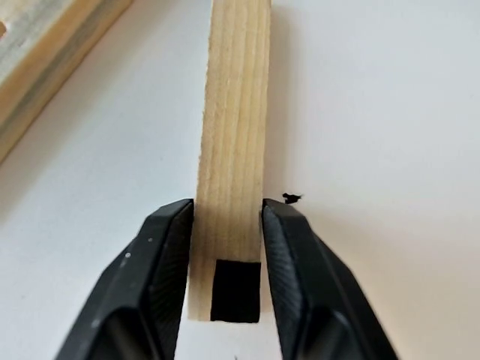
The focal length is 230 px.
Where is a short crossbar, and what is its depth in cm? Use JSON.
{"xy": [232, 112], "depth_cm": 10.2}
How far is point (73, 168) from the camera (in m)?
0.114
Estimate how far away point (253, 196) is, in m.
0.094
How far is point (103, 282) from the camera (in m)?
0.059
